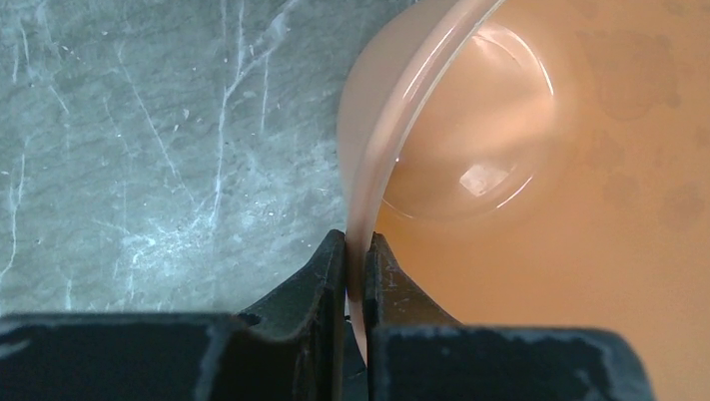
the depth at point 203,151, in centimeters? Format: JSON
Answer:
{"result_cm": 33.6}
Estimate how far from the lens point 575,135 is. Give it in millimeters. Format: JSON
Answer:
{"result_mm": 241}
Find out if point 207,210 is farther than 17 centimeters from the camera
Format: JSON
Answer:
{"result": true}
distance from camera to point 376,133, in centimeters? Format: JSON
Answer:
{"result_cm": 11.5}
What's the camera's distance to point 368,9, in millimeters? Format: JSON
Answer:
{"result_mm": 335}
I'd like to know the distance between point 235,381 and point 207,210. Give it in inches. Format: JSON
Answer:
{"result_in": 13.1}
